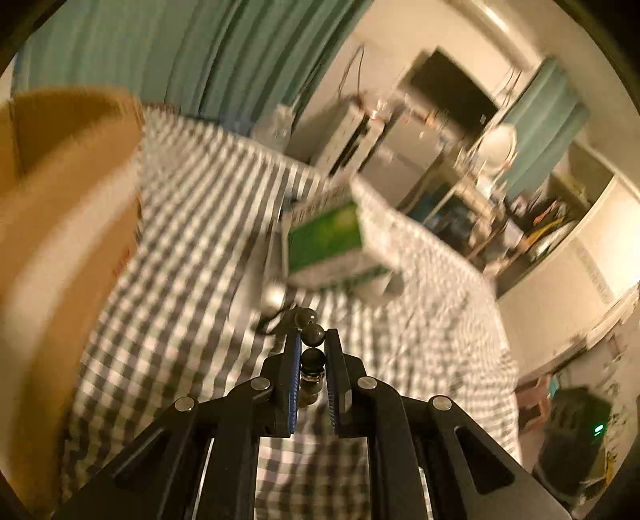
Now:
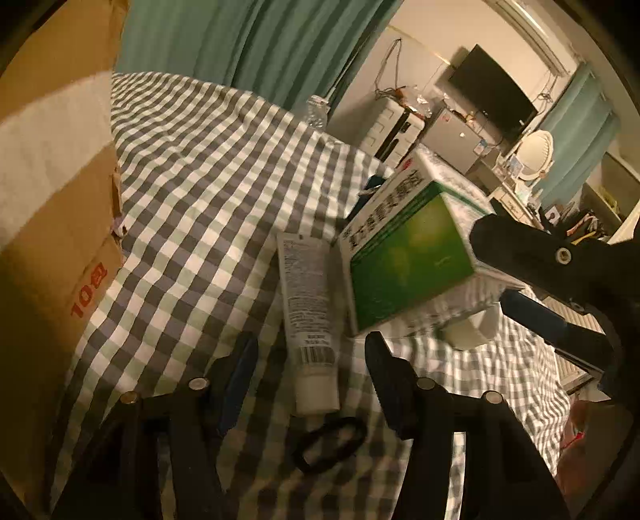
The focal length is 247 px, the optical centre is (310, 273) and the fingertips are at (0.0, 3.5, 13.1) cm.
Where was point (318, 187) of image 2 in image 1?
[260, 195]
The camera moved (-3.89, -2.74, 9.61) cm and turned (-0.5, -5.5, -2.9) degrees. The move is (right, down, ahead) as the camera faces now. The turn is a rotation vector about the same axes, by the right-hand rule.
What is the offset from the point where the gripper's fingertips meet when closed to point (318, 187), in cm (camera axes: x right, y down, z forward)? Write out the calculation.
Same point in image 1: (260, 195)
Lens distortion: too large to triangulate
Depth by eye ≈ 21.4 cm
Right of the camera ≈ 0.7 cm
Down from the camera ≈ -7.8 cm
Offset = (right, down, depth) - fingertips = (0.7, -7.8, 21.4) - (0.0, 3.5, 13.1) = (0.7, -11.3, 8.3) cm
Is that point where the fingertips would close? no
